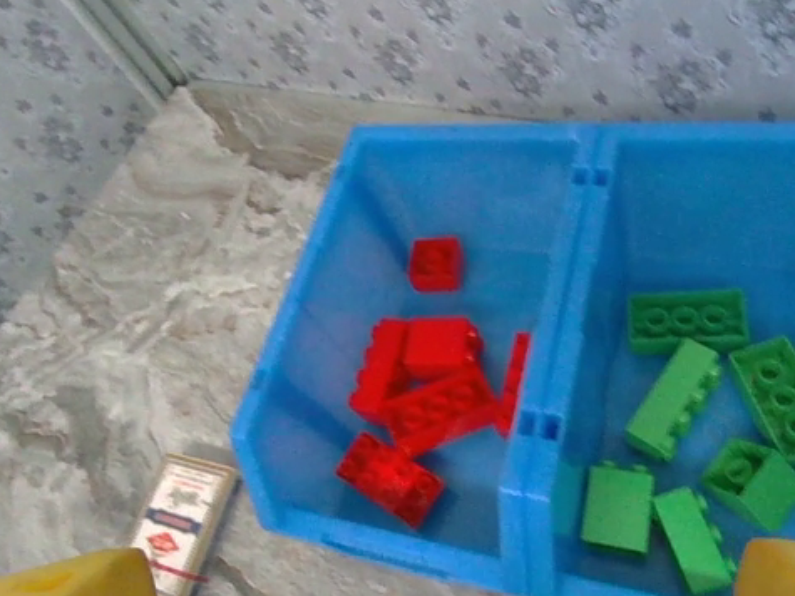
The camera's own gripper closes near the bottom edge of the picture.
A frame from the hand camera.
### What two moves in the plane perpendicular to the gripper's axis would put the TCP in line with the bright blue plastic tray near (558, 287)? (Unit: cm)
right: 5.6cm, down: 4.2cm

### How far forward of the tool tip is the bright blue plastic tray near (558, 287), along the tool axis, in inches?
8.6in

